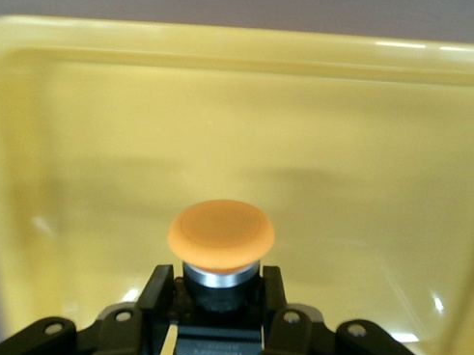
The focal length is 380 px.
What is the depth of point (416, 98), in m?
0.21
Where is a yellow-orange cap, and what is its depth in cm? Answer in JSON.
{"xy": [219, 235], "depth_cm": 14.0}
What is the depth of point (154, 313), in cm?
12.7
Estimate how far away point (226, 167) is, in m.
0.22
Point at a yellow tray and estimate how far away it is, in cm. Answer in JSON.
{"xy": [393, 158], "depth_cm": 22.3}
